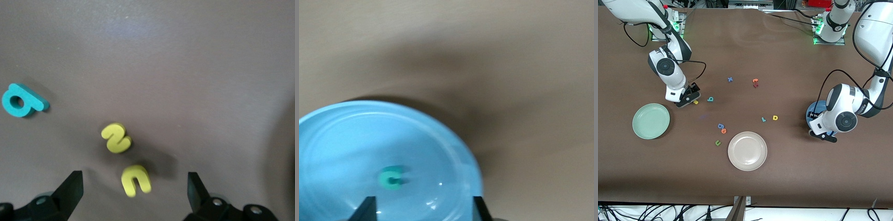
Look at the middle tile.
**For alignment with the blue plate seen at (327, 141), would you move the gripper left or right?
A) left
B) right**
A

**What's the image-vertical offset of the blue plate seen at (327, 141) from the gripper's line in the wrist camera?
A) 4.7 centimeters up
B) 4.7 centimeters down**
A

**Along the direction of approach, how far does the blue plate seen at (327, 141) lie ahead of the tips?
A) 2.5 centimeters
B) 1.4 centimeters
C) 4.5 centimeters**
A

